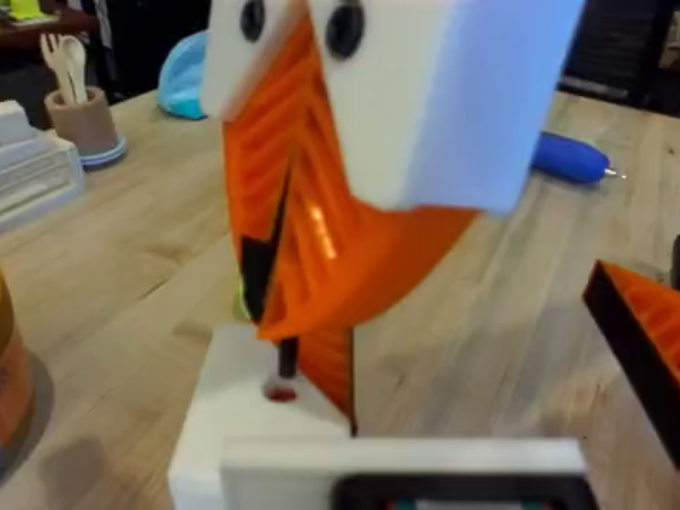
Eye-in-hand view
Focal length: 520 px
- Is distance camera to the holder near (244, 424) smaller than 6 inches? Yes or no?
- Yes
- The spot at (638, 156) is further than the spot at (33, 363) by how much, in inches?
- 13.1 inches
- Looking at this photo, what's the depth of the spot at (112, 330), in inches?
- 14.9 inches
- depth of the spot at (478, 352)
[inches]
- 15.2 inches
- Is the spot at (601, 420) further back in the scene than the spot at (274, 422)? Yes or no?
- Yes
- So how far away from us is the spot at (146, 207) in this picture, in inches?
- 20.2 inches
